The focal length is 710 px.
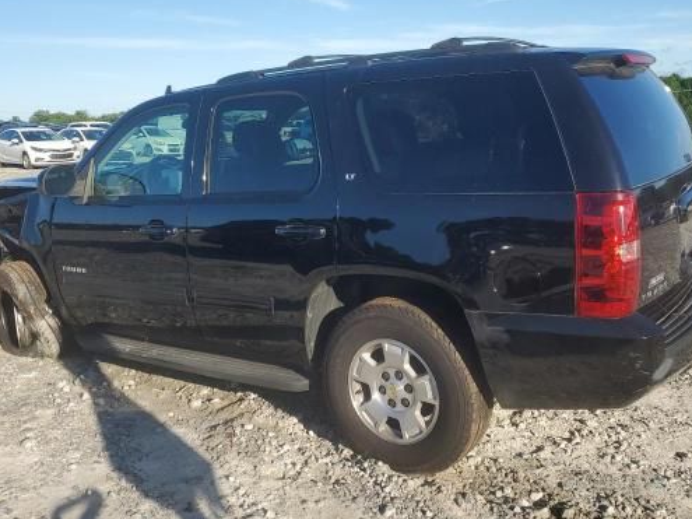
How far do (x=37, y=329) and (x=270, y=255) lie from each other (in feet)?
7.89

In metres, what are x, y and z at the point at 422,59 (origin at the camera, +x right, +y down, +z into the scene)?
(0.37, -0.96, 3.40)

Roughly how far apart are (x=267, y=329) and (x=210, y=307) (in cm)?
40

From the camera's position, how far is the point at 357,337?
11.4 feet

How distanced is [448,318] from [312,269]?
0.72 meters

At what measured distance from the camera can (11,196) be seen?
559 cm

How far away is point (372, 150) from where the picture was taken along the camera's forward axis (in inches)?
136

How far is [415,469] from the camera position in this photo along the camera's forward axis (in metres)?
3.46

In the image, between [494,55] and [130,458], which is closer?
[494,55]

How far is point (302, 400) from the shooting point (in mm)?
4449

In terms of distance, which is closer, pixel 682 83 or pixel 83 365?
pixel 83 365

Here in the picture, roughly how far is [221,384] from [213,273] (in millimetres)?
1113

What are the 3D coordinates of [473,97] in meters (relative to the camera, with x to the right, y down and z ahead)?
(0.57, -0.73, 3.19)

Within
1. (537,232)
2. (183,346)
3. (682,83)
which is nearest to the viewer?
(537,232)

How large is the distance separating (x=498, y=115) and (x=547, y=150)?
0.30m

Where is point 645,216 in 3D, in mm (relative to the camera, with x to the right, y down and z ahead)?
(1248, -181, 2949)

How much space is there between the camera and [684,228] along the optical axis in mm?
3405

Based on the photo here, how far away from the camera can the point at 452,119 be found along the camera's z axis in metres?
3.23

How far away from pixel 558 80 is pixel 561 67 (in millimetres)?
64

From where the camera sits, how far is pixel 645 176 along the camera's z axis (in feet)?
9.98

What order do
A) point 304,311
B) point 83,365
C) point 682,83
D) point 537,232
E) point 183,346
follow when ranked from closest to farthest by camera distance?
point 537,232
point 304,311
point 183,346
point 83,365
point 682,83

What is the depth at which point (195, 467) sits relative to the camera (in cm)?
366

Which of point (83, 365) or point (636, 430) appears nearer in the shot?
point (636, 430)
